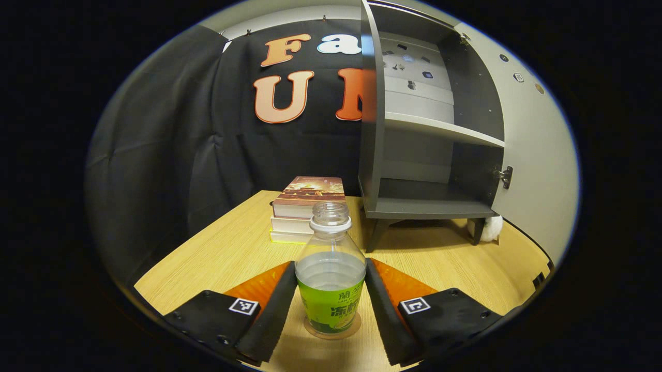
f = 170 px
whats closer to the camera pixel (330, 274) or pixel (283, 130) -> Pixel (330, 274).
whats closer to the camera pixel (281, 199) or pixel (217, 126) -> Pixel (281, 199).
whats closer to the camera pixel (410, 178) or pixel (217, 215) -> Pixel (410, 178).
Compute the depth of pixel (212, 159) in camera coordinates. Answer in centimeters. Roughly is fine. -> About 73 centimetres.
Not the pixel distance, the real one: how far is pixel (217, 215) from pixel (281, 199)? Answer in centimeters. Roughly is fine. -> About 63 centimetres.
